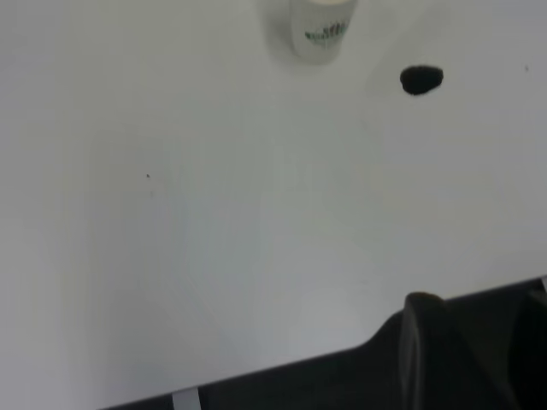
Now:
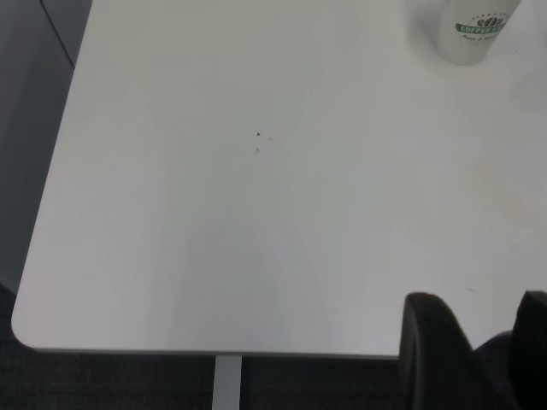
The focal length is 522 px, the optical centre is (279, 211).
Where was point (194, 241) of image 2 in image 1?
[111, 296]
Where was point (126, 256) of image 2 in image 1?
[49, 328]
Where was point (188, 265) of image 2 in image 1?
[111, 321]
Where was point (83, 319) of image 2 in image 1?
[25, 399]
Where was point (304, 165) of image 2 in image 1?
[197, 195]
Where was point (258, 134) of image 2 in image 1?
[148, 176]
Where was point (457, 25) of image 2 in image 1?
[306, 33]
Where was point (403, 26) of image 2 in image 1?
[260, 33]
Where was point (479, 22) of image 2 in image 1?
[325, 30]
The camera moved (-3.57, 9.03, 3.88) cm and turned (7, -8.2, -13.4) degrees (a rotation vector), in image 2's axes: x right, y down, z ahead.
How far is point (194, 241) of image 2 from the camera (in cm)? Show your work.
Match in image 1: (111, 296)
Lens distortion: small
Without the rotation = (111, 296) rotated by (-7, 8.2, 13.4) degrees = (165, 326)
Disparity in y = 326 - 241 = 85 px
Pixels from centre = 326 - 211 = 115 px
Depth = (focal length · move down - pixels from centre · move ahead) / disparity = (522 · 9.03 - 115 · 3.88) / 85 = (4713.66 - 446.2) / 85 = 4267.46 / 85 = 50.2 cm
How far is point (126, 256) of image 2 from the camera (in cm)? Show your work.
Match in image 1: (49, 328)
Lens distortion: small
Without the rotation = (49, 328) rotated by (-7, 8.2, 13.4) degrees = (101, 341)
Disparity in y = 341 - 256 = 85 px
Pixels from centre = 341 - 211 = 130 px
Depth = (focal length · move down - pixels from centre · move ahead) / disparity = (522 · 9.03 - 130 · 3.88) / 85 = (4713.66 - 504.4) / 85 = 4209.26 / 85 = 49.5 cm
